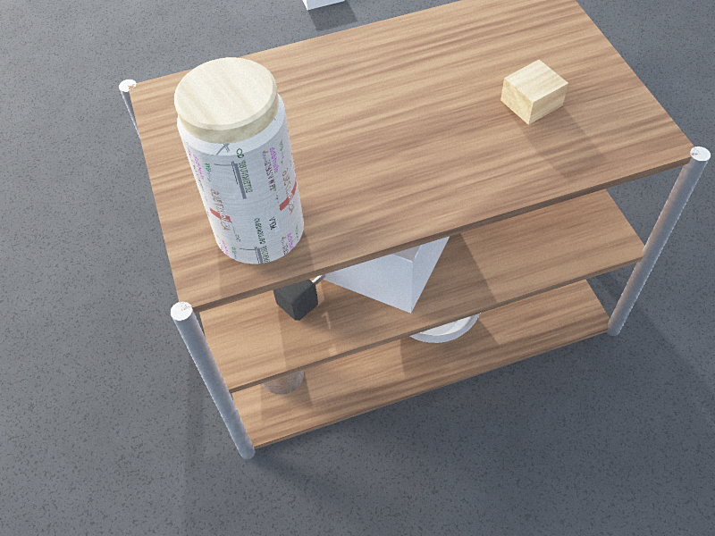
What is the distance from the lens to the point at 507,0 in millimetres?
678

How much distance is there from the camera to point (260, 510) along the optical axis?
0.706 m

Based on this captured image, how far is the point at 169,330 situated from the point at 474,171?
1.357 ft

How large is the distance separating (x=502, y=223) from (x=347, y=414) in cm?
24.3

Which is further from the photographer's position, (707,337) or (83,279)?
(83,279)

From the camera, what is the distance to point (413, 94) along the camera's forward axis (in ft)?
2.022

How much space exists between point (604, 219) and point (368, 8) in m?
0.576

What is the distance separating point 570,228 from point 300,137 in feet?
0.900

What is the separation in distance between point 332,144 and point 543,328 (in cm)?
33.9

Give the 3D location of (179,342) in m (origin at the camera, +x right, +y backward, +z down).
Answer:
(-0.194, -0.810, 0.081)

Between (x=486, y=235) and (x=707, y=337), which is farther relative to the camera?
(x=707, y=337)

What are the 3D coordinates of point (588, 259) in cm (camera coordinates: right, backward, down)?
(21.0, -67.8, -0.8)

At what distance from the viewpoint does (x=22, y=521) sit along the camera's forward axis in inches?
27.93

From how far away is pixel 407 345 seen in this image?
787 mm

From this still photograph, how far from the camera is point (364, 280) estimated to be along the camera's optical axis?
0.644 metres

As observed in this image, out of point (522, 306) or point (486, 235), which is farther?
point (522, 306)

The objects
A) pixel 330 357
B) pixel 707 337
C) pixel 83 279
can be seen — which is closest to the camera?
pixel 330 357

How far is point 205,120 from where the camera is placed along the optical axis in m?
0.417

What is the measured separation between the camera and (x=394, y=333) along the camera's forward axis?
0.644m

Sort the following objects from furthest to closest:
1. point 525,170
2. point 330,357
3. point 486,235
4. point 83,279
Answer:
point 83,279
point 486,235
point 330,357
point 525,170

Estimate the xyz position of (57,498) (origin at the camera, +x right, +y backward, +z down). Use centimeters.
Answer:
(-29.0, -72.0, 22.3)

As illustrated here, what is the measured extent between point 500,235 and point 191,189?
0.291m

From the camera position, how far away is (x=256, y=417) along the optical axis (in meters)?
0.749
